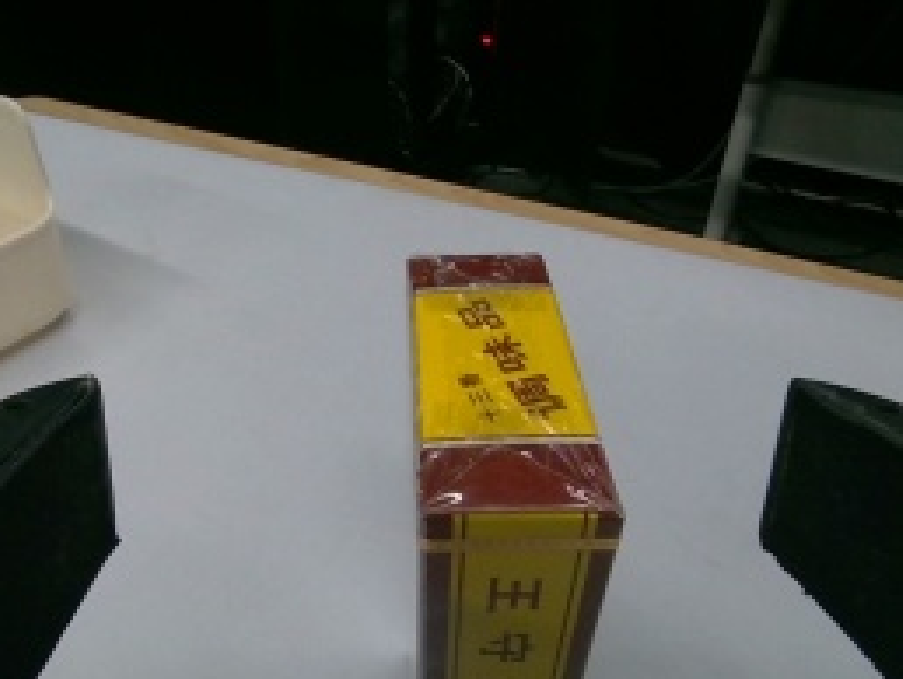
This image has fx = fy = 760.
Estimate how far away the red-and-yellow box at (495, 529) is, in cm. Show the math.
Real size ≈ 2.3 cm
Edges: (423, 531), (622, 527)
Size in the image = sqrt((622 - 423)^2 + (531 - 527)^2) = 199 px
Depth = focal length * real size / size in the image = 760 * 2.3 / 199 = 8.8 cm
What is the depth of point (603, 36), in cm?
152.1
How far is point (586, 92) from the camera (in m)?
1.61
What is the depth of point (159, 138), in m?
0.55
